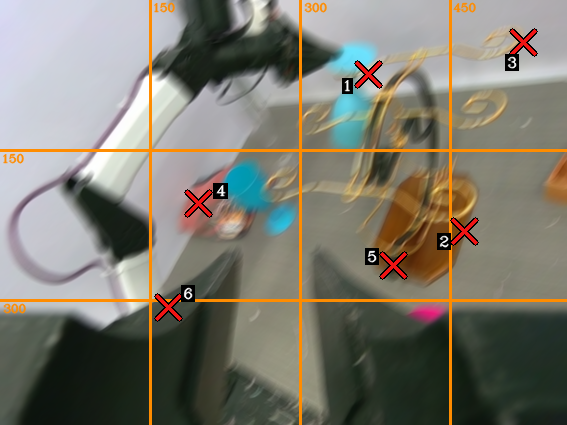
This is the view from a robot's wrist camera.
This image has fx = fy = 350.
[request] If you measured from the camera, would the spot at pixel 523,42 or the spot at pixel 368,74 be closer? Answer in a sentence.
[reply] I'd say the spot at pixel 523,42.
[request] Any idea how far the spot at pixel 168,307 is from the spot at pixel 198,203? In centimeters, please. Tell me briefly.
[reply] Estimated: 87.7cm.
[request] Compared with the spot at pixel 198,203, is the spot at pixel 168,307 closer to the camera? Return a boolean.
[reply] true
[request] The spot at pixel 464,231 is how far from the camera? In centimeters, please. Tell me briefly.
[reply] Close to 58.0cm.
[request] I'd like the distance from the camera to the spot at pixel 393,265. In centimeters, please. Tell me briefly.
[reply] Approximately 52.8cm.
